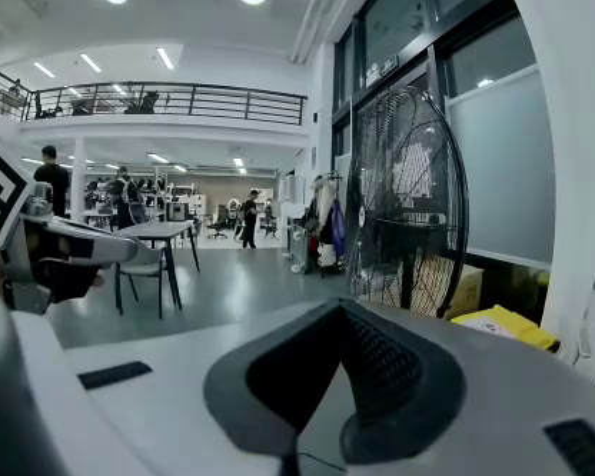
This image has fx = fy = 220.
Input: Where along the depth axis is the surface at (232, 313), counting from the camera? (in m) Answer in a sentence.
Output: From the look of it, the surface at (232, 313) is 2.13 m from the camera.
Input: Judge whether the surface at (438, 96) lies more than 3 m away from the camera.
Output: no
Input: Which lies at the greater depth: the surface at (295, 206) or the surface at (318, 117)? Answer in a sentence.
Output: In terms of distance to the camera, between the surface at (295, 206) and the surface at (318, 117) the larger belongs to the surface at (295, 206).
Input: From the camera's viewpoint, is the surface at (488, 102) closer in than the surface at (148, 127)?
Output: yes
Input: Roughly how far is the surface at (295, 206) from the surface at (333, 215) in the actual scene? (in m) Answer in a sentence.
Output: In the real scene, the surface at (295, 206) and the surface at (333, 215) are separated by 1.95 m, point to point.
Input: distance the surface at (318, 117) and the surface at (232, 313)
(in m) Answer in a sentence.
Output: The distance from the surface at (318, 117) to the surface at (232, 313) is 3.65 m.
